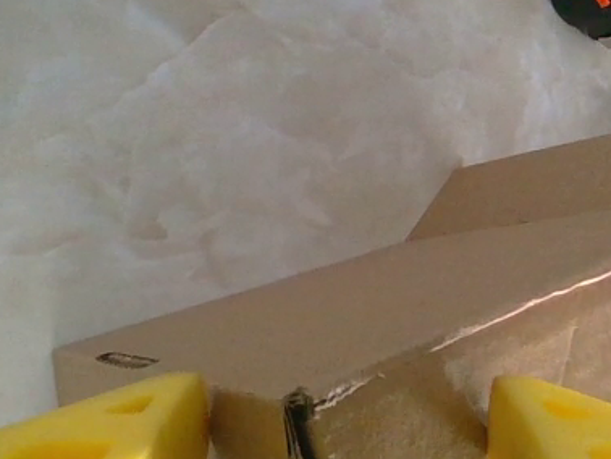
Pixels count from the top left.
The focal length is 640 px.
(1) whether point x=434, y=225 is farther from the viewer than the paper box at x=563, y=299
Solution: yes
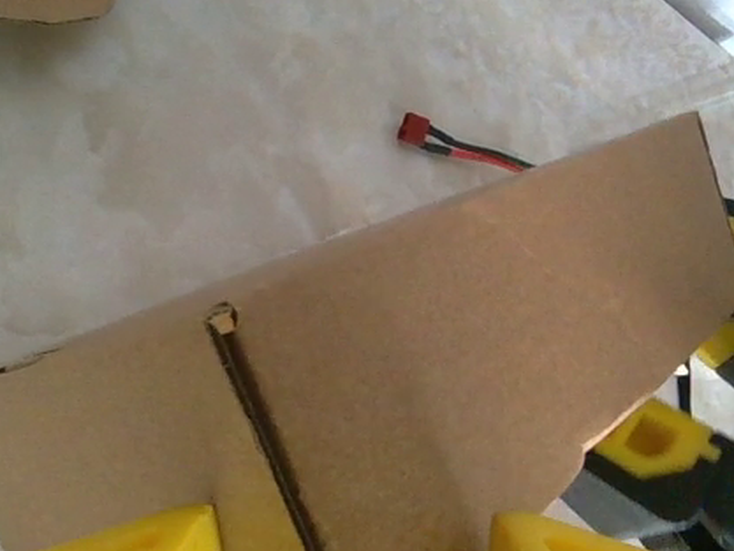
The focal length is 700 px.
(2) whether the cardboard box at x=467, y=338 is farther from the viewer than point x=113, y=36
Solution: no
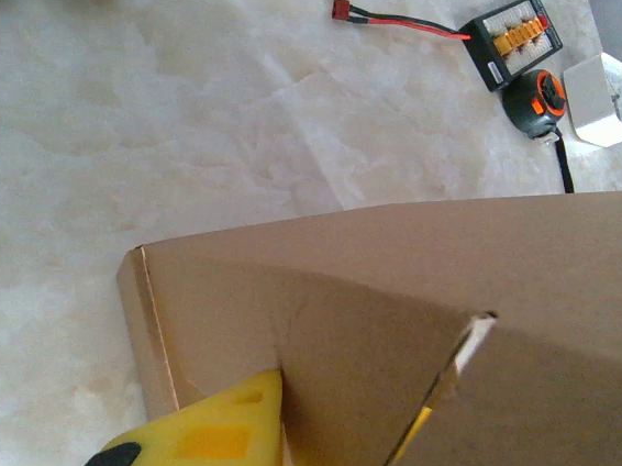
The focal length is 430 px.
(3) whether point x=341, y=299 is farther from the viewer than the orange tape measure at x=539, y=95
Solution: no
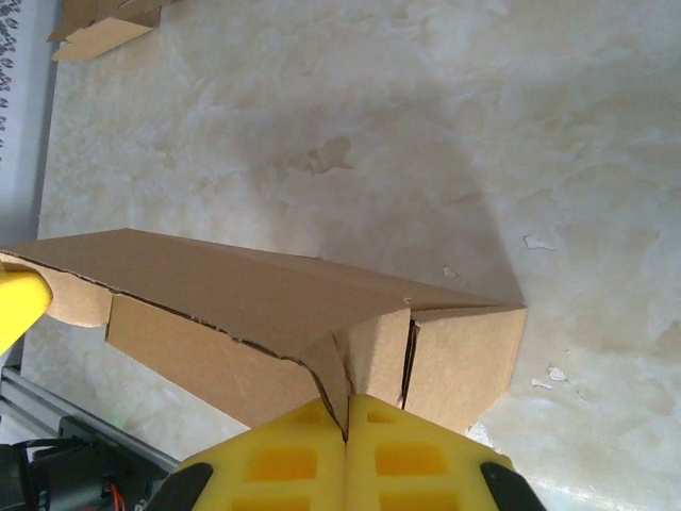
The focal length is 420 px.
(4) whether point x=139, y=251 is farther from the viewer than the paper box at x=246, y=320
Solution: yes
